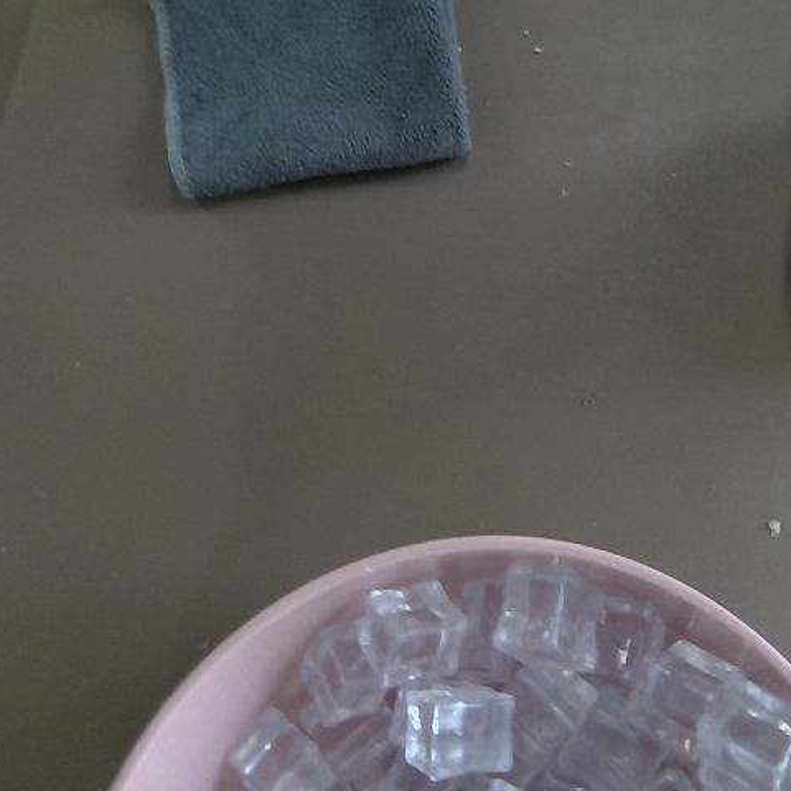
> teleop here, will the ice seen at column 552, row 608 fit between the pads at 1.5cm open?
no
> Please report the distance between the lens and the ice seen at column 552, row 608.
approx. 20.2cm
